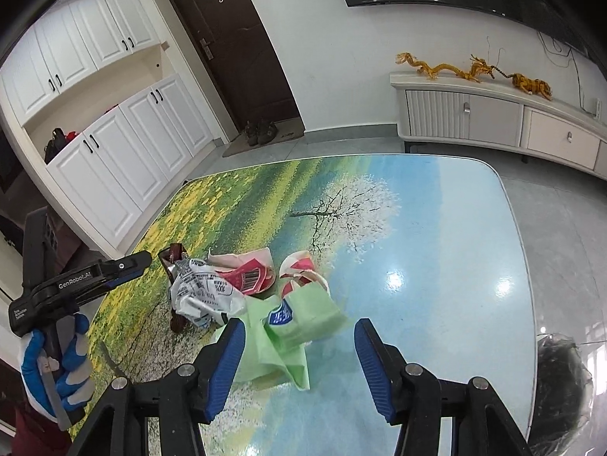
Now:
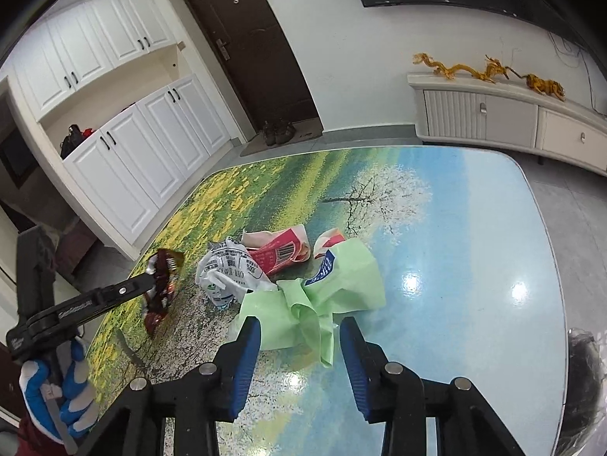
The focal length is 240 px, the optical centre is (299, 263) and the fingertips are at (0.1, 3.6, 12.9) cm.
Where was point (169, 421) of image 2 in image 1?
[152, 422]
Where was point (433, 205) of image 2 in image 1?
[401, 218]
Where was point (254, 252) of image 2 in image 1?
[220, 273]
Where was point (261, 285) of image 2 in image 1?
[233, 303]
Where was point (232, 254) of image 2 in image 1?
[199, 277]
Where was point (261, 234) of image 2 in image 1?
[227, 257]
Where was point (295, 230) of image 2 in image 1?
[260, 255]
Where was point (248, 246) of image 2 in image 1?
[216, 266]
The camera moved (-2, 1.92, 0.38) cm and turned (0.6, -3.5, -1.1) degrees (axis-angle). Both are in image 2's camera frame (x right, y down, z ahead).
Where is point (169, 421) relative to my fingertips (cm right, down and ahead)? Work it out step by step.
In image 1: (152, 422)
Lens distortion: too large to triangulate
Depth ≈ 16.1 cm
Right of the camera ≈ -12.0 cm
Down from the camera ≈ 14.6 cm
Offset = (right, down, depth) - fingertips = (-12.0, 14.6, 16.1) - (0.1, 3.6, 12.9) = (-12.1, 11.0, 3.2) cm
Between the fingers? no
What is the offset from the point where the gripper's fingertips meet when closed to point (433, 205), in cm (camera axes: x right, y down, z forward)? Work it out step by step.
In image 1: (401, 218)
Lens distortion: too large to triangulate
Depth ≈ 20.8 cm
Right of the camera ≈ 13.4 cm
Down from the camera ≈ -5.8 cm
Offset = (right, down, depth) - fingertips = (13.4, -5.8, 20.8) - (0.1, 3.6, 12.9) = (13.3, -9.4, 7.9) cm
Between the fingers? no
